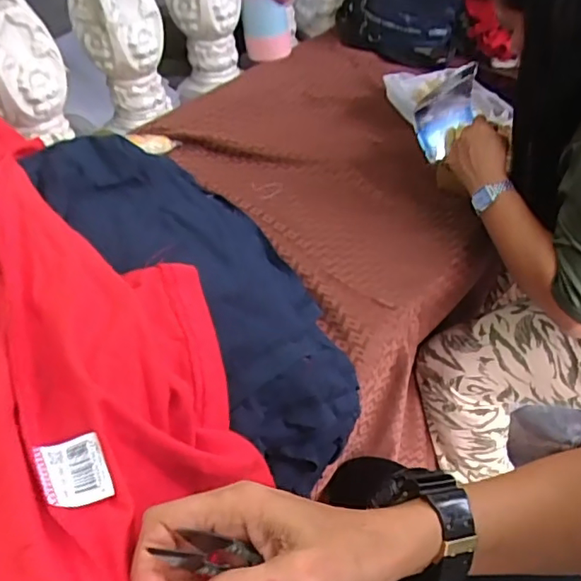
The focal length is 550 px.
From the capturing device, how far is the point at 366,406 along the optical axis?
2.380 ft

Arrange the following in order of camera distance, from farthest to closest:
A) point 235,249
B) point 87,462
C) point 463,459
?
point 463,459 → point 235,249 → point 87,462

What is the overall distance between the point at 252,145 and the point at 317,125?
0.536ft

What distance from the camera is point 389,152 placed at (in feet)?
3.242

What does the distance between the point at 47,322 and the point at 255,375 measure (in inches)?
5.38

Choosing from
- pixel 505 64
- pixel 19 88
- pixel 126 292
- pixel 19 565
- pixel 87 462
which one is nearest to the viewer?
pixel 19 565

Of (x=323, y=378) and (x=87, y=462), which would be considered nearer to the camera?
(x=87, y=462)

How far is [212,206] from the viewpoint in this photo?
55.8cm

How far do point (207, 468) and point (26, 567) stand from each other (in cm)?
10.4

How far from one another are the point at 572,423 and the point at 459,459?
13.45 inches

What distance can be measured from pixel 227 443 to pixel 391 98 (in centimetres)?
87.1

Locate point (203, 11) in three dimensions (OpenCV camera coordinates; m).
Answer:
(-0.153, -0.505, 1.074)

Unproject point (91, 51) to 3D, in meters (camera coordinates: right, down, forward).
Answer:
(-0.326, -0.395, 0.996)

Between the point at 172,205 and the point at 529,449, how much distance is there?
3.482 ft

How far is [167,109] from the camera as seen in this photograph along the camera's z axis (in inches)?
43.34

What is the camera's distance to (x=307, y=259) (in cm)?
75.7

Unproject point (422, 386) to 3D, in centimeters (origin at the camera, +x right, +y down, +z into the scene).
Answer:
(22.4, 16.2, 90.6)

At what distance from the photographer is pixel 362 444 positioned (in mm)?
753

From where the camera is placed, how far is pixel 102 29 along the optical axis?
953 mm

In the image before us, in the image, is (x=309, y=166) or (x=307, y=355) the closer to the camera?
(x=307, y=355)

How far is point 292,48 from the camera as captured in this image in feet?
4.091

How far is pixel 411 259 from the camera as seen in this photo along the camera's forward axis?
0.761 metres

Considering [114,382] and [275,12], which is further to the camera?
[275,12]
